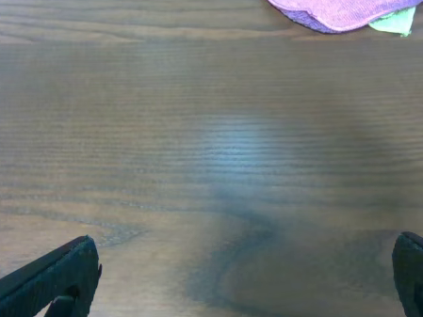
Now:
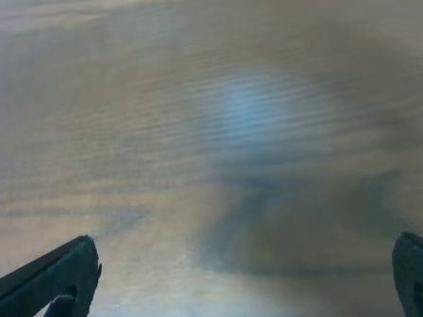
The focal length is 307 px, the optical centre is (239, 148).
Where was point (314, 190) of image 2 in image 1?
[312, 236]
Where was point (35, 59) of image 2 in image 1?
[63, 67]
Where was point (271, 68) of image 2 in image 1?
[286, 115]
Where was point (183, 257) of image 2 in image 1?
[174, 282]
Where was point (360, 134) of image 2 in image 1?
[360, 190]
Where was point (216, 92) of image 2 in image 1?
[231, 128]
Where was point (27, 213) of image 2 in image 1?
[23, 213]
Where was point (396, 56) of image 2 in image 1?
[399, 126]
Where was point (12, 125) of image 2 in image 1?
[27, 123]
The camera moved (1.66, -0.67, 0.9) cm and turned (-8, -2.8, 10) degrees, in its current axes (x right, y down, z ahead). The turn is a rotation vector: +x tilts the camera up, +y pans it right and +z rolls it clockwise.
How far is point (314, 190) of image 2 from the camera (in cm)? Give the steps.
In image 1: (312, 236)
Lens distortion: small
Without the rotation = (312, 236) rotated by (8, 2.8, -10) degrees = (336, 177)
Disparity in x = 336 − 314 = 22 px
Pixels from centre = 336 − 239 = 97 px
Depth = (focal length × move right − pixels from centre × move ahead) / disparity = (307 × 1.66 − 97 × 0.9) / 22 = (509.62 − 87.3) / 22 = 422.32 / 22 = 19.2 cm
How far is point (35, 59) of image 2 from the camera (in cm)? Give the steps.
In image 1: (63, 67)
Lens distortion: small
Without the rotation = (63, 67) rotated by (8, 2.8, -10) degrees = (61, 54)
Disparity in x = 61 − 35 = 26 px
Pixels from centre = 61 − 239 = -178 px
Depth = (focal length × move right − pixels from centre × move ahead) / disparity = (307 × 1.66 − (-178) × 0.9) / 26 = (509.62 − (-160.2)) / 26 = 669.82 / 26 = 25.8 cm
